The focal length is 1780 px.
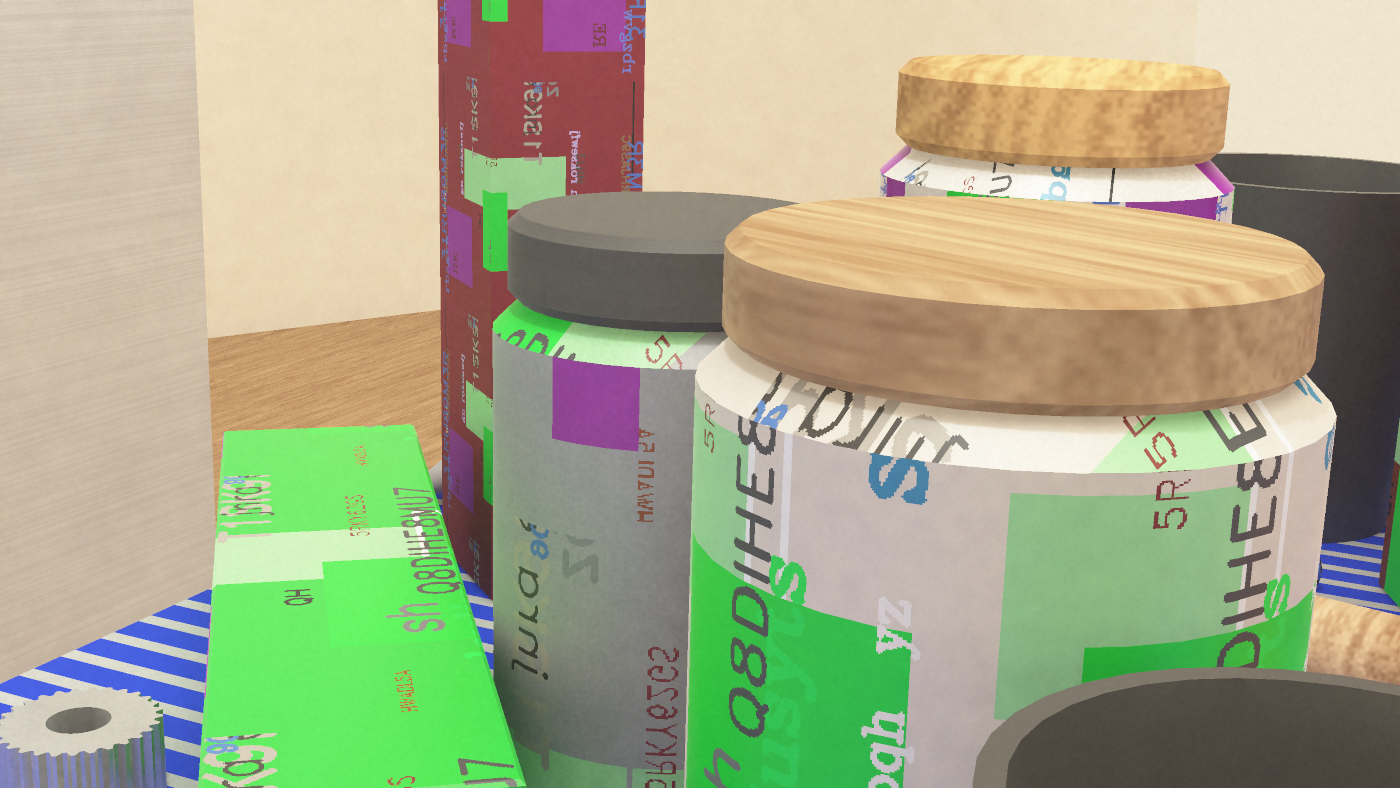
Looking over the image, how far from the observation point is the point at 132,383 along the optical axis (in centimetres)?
85.9

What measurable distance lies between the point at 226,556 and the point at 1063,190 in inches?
6.83

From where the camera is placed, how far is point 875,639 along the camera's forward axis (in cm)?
21.0

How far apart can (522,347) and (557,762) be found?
72 mm

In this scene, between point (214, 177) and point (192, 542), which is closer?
point (192, 542)

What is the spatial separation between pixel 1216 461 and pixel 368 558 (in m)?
0.191

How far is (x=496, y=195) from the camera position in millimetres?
411

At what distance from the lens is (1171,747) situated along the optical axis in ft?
0.617

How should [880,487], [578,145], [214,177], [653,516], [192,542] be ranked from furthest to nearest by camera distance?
[214,177]
[192,542]
[578,145]
[653,516]
[880,487]

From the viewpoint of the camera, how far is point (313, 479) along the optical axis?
396 mm

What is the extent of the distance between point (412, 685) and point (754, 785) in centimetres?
8.2

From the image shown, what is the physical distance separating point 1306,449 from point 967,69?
0.109 meters

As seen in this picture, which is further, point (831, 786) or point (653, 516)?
point (653, 516)

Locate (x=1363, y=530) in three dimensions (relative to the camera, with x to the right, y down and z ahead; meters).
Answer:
(0.186, 0.038, 0.500)

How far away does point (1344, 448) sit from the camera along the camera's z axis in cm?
48.5

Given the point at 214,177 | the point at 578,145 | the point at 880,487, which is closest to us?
the point at 880,487

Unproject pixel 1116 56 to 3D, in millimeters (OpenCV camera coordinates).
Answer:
(1250, -1013, 5340)

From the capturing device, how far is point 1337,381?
1.567 ft

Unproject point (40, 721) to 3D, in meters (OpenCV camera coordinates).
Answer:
(-0.122, 0.061, 0.329)

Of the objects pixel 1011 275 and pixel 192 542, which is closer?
pixel 1011 275

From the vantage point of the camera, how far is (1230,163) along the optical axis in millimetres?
541

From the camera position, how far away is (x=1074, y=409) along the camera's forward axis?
7.95 inches

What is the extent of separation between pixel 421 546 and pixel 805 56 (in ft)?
14.136
